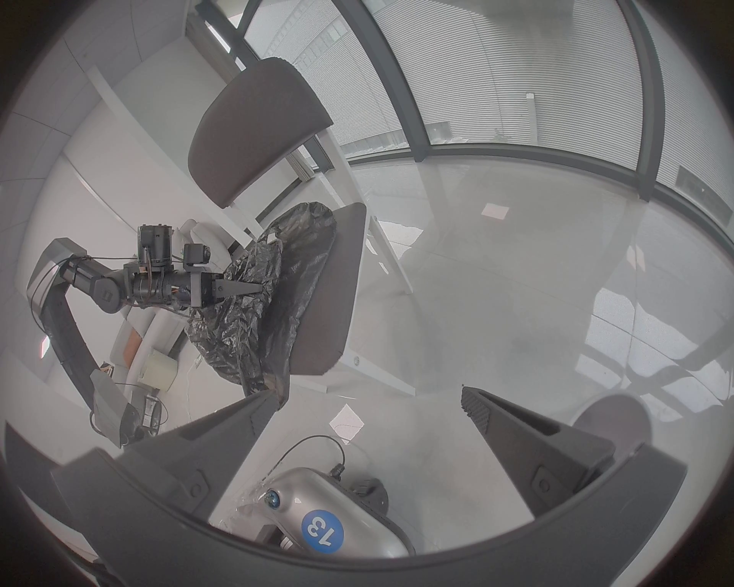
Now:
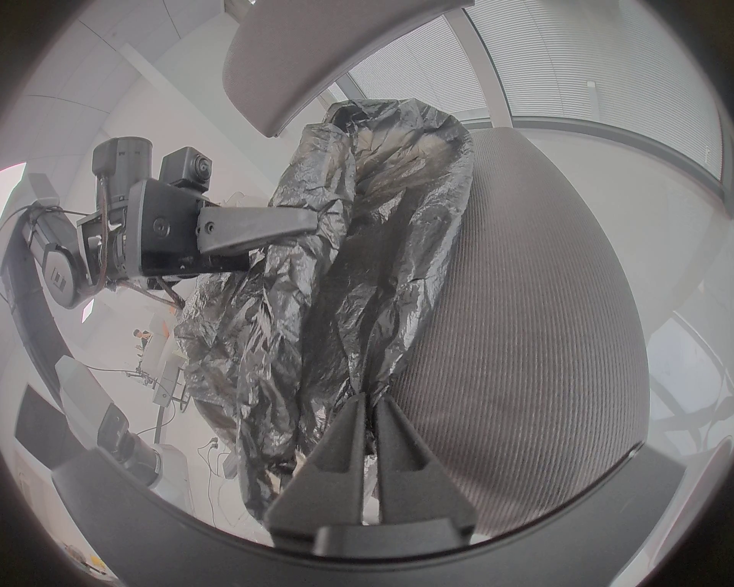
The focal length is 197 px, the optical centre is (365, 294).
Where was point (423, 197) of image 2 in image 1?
[299, 271]
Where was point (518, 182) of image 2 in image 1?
[349, 253]
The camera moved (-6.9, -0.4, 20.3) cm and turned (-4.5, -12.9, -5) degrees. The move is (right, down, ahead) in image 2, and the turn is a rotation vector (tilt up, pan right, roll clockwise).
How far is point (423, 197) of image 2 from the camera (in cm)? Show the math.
In image 1: (299, 271)
Lens distortion: too large to triangulate
Estimated depth ≈ 12.0 cm
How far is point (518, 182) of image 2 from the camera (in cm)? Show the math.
In image 1: (349, 253)
Lens distortion: too large to triangulate
Estimated depth ≈ 12.1 cm
